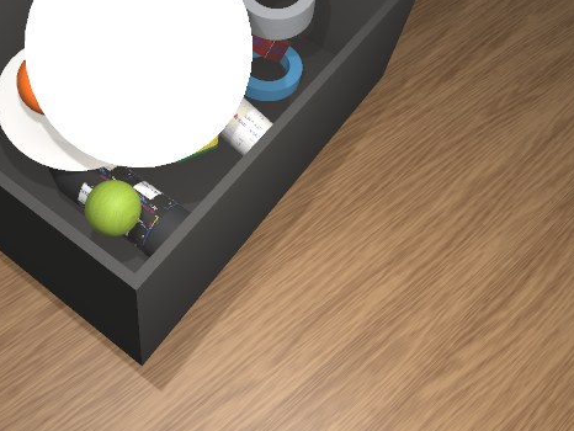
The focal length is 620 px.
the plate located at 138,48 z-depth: 69 centimetres.
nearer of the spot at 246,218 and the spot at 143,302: The spot at 143,302.
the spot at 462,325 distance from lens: 83 centimetres.
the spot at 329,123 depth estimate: 87 centimetres.
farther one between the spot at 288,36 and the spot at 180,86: The spot at 288,36.
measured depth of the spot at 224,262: 79 centimetres.
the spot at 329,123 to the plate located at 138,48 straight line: 30 centimetres.
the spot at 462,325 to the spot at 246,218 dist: 31 centimetres.
